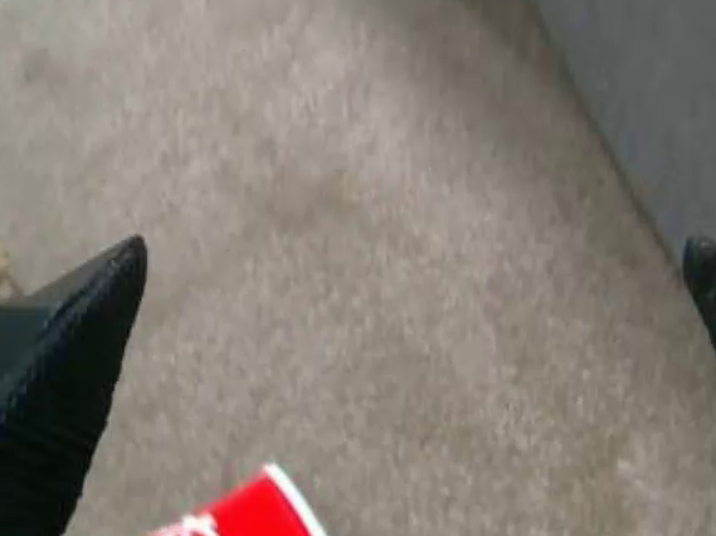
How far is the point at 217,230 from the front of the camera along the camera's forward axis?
0.343 m

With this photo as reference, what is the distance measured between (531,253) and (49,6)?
35.8 cm

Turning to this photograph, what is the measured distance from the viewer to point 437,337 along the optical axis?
0.310m

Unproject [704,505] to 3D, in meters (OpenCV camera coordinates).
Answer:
(0.152, 0.078, 0.267)

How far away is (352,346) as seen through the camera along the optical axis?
30.8cm

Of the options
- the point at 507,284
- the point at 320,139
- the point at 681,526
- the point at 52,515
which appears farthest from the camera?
the point at 320,139

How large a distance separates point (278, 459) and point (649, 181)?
0.730 ft

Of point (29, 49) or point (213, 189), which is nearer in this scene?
point (213, 189)

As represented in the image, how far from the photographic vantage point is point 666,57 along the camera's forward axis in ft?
0.949

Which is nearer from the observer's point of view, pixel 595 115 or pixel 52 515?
pixel 52 515

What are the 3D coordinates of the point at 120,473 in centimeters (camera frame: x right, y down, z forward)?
(-10.8, 7.0, 27.9)

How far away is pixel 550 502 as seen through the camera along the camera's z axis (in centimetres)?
26.9

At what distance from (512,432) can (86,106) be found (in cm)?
29.8

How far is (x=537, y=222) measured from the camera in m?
0.342

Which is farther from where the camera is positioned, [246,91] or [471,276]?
[246,91]

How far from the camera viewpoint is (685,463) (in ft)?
0.905

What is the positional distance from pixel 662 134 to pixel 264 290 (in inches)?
8.35

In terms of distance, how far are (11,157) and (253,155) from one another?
0.148 meters

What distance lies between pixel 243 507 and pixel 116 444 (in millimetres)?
78

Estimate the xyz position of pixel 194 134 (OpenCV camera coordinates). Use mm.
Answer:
(-101, -62, 378)

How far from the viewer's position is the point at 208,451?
11.18 inches

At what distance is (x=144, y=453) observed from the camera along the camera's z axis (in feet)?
0.931

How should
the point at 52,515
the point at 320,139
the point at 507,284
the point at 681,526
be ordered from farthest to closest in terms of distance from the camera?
1. the point at 320,139
2. the point at 507,284
3. the point at 681,526
4. the point at 52,515
